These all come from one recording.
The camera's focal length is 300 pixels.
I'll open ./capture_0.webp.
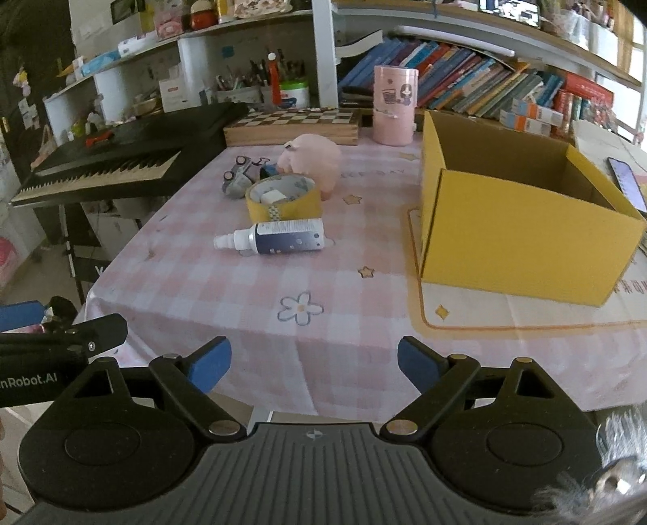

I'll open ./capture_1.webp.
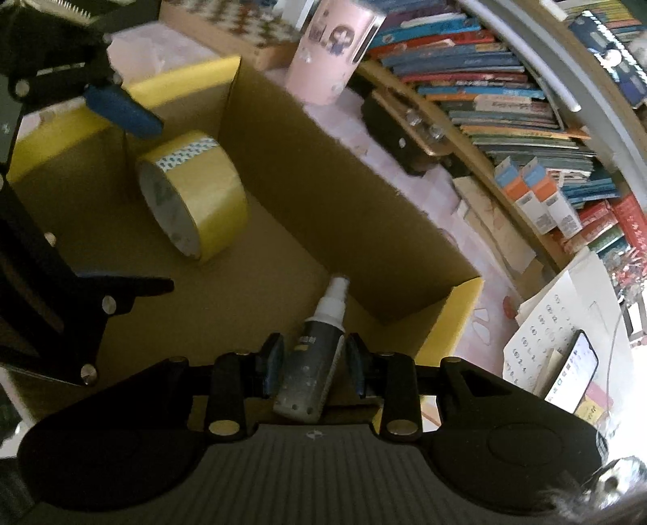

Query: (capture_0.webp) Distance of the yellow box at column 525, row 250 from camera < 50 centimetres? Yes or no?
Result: Yes
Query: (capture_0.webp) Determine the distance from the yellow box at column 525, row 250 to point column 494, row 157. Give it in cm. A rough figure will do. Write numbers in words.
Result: Twenty-one centimetres
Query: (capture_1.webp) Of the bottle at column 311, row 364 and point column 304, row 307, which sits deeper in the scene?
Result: Point column 304, row 307
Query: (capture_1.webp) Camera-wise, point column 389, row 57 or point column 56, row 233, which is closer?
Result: Point column 56, row 233
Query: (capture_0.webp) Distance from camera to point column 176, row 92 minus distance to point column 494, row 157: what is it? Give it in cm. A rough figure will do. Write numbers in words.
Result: Forty-one centimetres
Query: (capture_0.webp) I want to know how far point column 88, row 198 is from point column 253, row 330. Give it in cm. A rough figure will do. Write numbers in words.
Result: Sixty-three centimetres
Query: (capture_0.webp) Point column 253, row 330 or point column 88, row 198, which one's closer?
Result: Point column 253, row 330
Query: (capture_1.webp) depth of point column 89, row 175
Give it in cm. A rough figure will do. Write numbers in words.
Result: Sixteen centimetres
